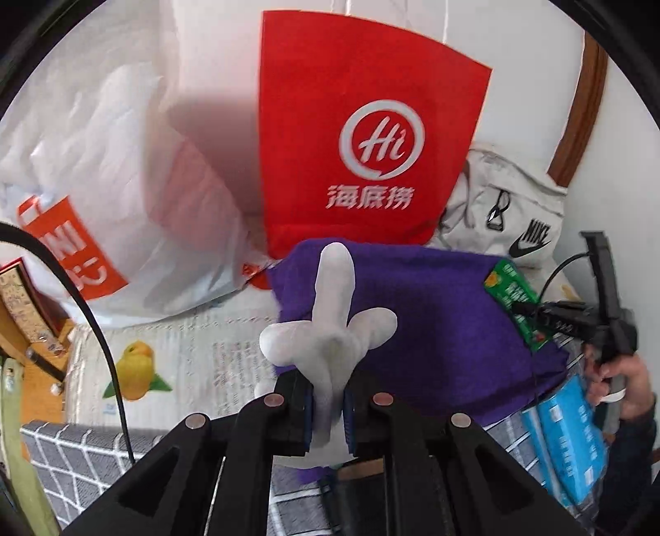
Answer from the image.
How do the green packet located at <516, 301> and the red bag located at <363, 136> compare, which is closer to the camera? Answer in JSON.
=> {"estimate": "red bag"}
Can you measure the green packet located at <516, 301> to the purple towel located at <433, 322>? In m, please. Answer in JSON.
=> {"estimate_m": 0.138}
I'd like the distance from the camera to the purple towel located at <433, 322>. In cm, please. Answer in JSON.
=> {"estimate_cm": 26.9}
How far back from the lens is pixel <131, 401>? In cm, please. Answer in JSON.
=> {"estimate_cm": 17.0}
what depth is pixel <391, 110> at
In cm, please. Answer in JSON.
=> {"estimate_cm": 18.1}
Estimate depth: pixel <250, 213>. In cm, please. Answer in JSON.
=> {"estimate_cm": 32.0}
